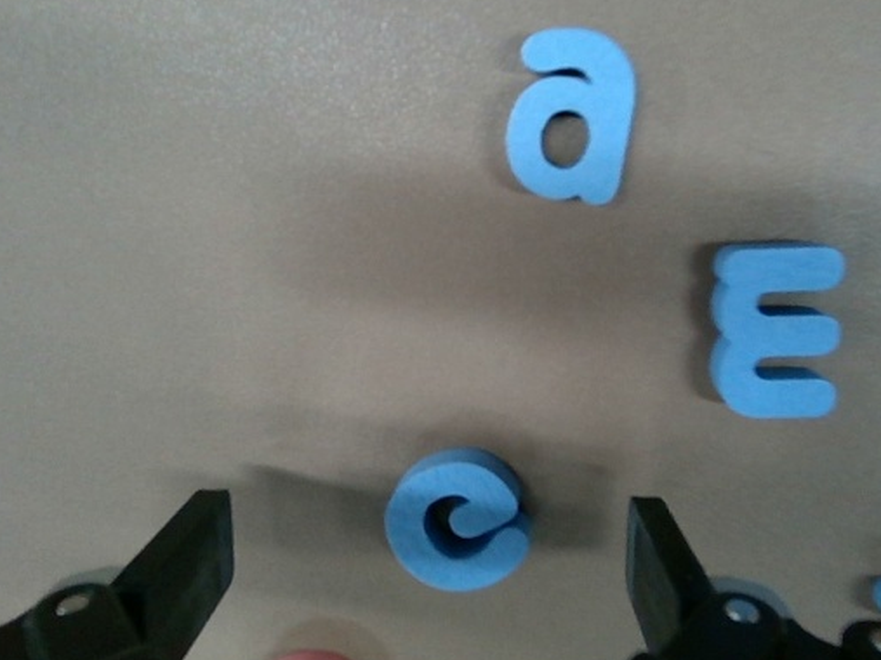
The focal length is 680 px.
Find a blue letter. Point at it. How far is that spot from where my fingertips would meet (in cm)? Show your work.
Where the fingertips would meet: pixel (430, 527), depth ≈ 16.4 cm
Blue letter: pixel (600, 96), depth ≈ 13.2 cm
Ahead = object depth − fingertip depth = 13.2 − 16.4 = -3.2 cm
Right of the fingertips ≈ 3.5 cm
Down from the fingertips ≈ -9.7 cm
Distance = √(ahead² + right² + down²) = √((-3.2)² + 3.5² + (-9.7)²) = 10.8 cm
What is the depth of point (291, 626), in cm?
16.7
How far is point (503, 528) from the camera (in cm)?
15.3
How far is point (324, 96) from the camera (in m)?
0.142
